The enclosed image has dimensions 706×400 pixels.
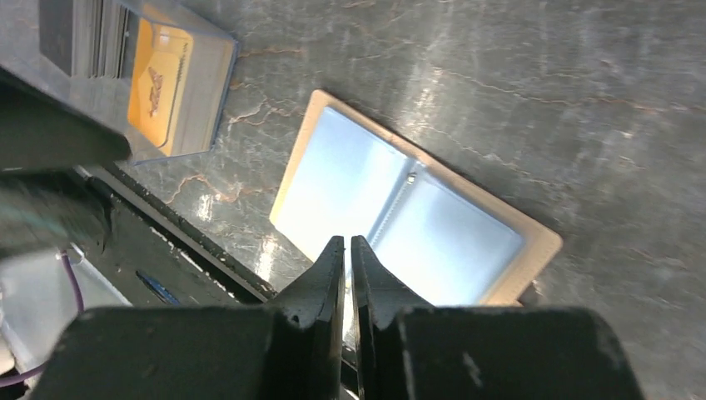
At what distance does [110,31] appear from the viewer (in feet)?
0.98

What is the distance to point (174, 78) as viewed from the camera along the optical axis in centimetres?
23.3

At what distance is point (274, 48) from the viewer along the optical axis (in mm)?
234

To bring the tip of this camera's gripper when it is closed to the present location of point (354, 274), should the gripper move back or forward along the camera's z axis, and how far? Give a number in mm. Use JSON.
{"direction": "back", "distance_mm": 48}

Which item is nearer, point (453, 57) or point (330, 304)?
point (330, 304)

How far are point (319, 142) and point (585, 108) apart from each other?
13.7cm

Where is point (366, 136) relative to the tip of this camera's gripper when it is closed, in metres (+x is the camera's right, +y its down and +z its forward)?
(0.010, -0.054, 0.054)

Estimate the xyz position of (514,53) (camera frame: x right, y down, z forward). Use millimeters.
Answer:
(75, -68, 164)

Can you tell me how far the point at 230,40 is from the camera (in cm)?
24.2

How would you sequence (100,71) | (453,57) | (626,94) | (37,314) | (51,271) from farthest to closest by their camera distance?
(37,314) > (51,271) > (100,71) > (453,57) > (626,94)

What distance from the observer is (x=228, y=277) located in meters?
0.32

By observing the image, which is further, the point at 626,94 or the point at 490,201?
the point at 490,201

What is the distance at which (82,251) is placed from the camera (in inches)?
17.89

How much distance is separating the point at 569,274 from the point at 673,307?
40 millimetres

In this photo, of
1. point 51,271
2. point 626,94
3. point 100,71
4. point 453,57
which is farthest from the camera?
point 51,271

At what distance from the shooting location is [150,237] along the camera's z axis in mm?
360

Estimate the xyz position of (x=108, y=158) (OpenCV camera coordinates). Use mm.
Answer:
(-117, -21, 172)

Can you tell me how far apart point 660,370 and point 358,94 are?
0.20m

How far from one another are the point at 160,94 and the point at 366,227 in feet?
0.55

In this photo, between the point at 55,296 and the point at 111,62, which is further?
the point at 55,296

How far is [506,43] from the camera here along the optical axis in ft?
0.54

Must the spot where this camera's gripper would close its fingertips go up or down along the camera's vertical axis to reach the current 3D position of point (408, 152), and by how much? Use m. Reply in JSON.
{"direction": "up", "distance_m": 0.044}

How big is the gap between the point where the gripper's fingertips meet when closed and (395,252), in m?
0.07

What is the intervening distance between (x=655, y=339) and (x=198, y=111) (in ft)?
0.95

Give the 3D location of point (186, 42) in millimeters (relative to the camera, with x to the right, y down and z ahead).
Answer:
(-102, -98, 220)

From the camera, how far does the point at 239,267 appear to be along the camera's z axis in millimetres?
305

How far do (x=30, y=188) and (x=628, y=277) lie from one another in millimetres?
238
